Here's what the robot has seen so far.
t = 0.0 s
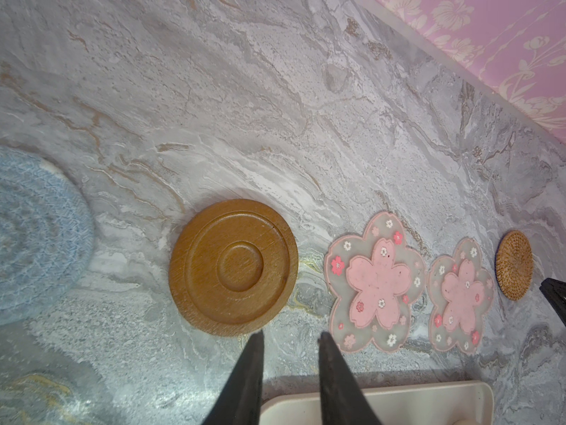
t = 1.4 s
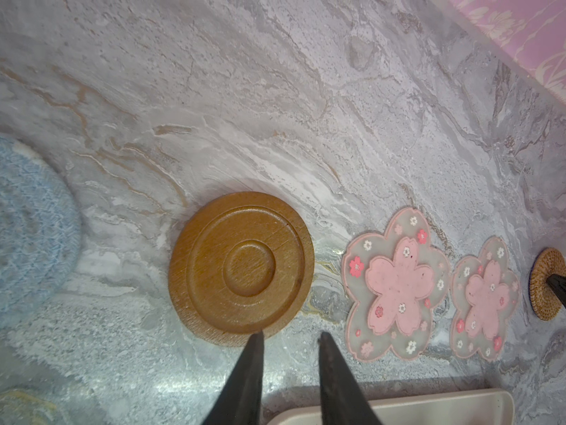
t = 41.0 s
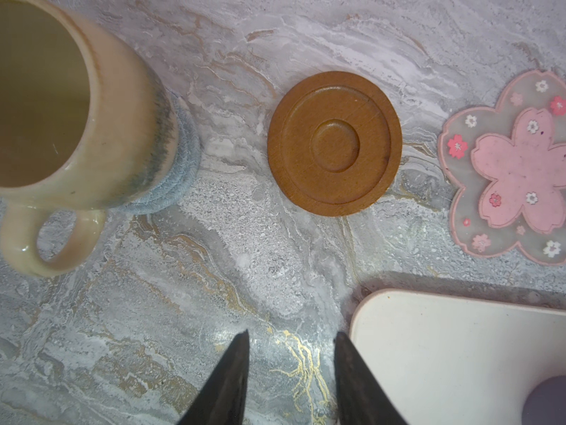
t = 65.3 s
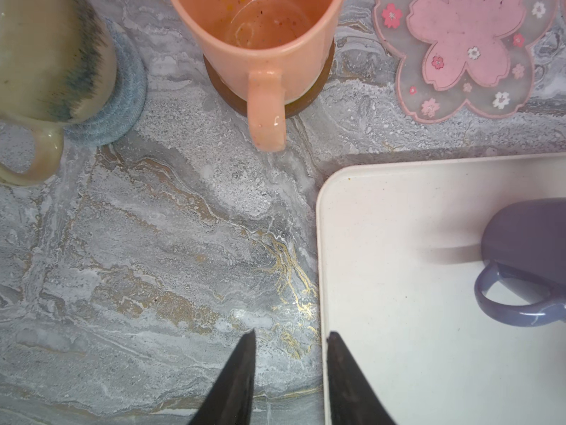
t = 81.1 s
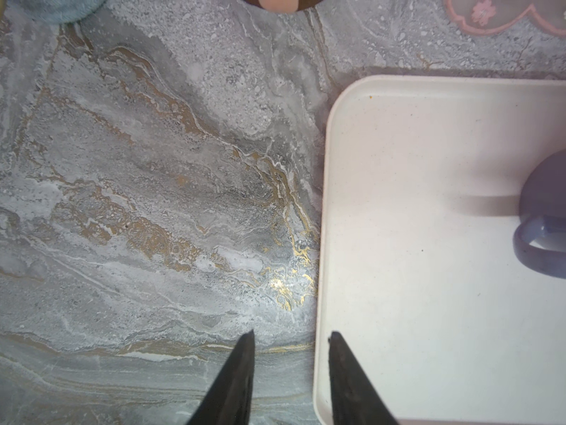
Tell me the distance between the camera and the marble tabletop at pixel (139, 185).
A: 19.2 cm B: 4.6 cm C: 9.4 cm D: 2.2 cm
A
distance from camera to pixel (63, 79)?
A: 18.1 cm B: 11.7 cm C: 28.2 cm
A
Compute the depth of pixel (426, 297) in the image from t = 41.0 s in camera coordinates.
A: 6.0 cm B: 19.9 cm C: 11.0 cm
B
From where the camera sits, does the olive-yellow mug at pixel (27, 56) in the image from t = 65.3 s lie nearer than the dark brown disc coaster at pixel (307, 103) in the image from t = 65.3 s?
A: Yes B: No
A
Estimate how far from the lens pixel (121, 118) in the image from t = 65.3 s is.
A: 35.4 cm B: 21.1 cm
B
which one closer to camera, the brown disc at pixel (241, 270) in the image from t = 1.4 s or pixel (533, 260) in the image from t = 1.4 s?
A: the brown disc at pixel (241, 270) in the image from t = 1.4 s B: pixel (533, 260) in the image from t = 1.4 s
A
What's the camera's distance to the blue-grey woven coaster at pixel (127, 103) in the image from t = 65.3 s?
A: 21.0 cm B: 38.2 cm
A
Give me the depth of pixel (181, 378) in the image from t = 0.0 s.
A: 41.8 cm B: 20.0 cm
B
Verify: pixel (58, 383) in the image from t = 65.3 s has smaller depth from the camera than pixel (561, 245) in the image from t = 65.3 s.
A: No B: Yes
A
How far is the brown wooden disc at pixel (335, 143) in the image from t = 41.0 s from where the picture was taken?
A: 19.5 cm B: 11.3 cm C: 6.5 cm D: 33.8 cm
A
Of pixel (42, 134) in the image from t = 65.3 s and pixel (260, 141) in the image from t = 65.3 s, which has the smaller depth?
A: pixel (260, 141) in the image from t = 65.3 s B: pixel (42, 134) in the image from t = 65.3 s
A
